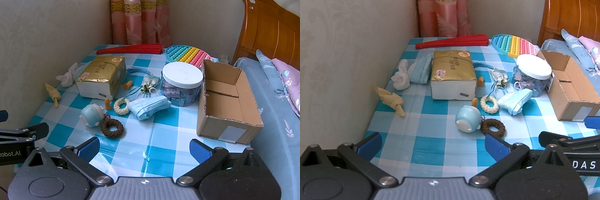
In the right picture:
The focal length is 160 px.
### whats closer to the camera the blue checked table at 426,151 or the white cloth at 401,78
blue checked table

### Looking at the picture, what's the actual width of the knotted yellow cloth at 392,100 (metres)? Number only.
0.033

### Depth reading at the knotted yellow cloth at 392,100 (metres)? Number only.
0.334

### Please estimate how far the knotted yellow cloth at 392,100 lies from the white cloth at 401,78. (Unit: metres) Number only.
0.072

